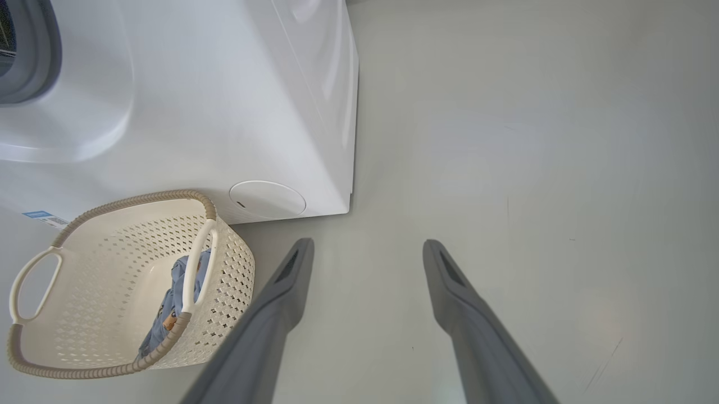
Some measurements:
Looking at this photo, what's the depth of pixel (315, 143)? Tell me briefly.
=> Approximately 299 mm.
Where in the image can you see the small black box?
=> I don't see any small black box in this image.
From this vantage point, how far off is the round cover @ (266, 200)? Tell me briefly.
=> It's 391 mm away.
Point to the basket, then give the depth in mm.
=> (130, 203), 383 mm
